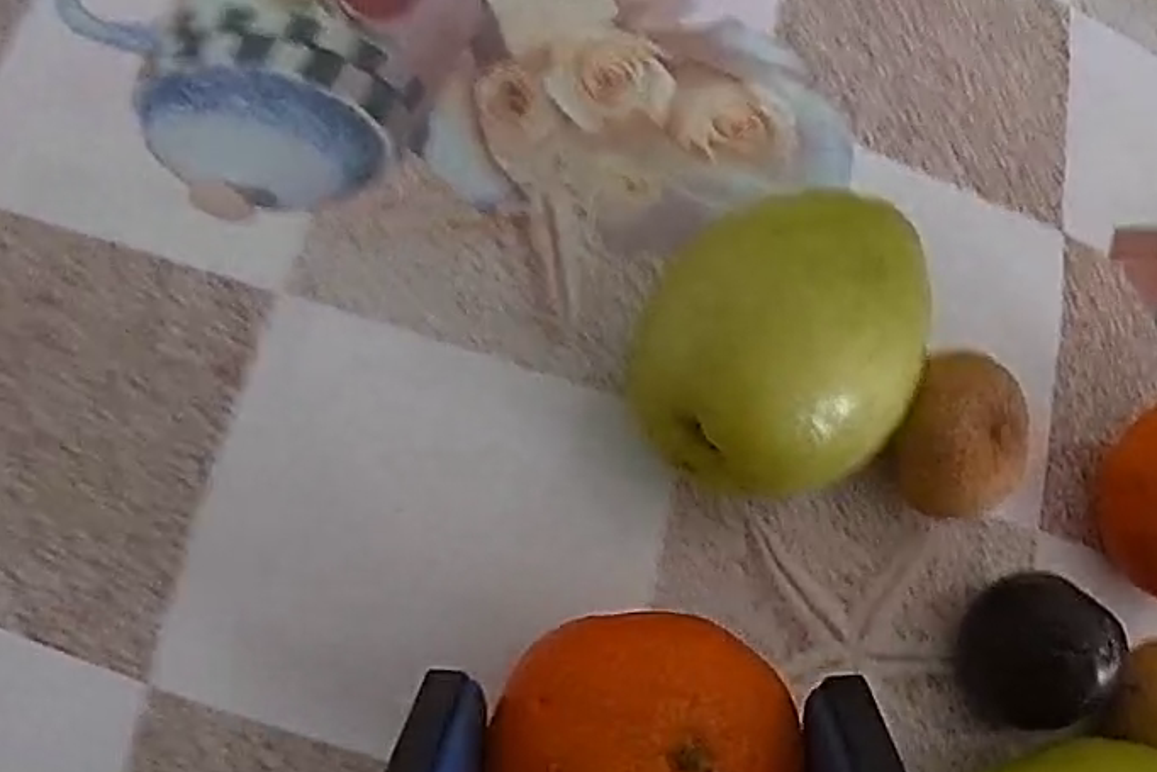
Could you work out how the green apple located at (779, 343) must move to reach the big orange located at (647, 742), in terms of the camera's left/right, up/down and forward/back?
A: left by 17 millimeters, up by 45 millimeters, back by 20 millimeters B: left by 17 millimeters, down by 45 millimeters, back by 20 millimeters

B

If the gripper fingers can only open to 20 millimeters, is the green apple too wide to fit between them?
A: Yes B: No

A

